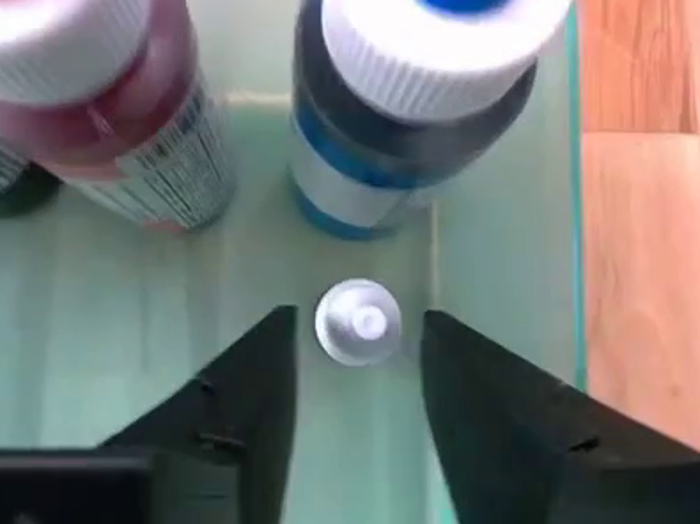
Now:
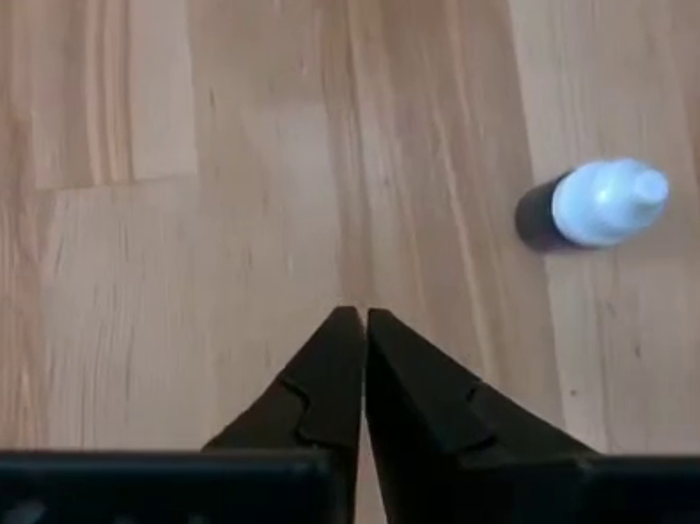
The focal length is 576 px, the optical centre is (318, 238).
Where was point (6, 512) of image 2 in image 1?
on the gripper
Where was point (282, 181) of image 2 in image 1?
out of view
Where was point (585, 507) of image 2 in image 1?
on the gripper
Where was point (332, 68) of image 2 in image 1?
out of view
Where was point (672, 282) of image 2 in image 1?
out of view
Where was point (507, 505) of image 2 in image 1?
on the gripper
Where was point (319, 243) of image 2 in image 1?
out of view
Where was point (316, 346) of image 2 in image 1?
on the gripper
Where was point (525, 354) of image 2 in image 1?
out of view
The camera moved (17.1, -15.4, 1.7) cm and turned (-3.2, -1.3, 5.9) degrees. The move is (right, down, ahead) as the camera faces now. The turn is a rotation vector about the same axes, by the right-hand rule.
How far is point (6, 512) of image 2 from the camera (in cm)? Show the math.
In image 1: it moves with the camera, so can't triangulate
Estimated depth ≈ 3.5 cm
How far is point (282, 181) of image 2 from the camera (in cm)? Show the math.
In image 1: out of view, so can't triangulate
Estimated depth ≈ 15.2 cm
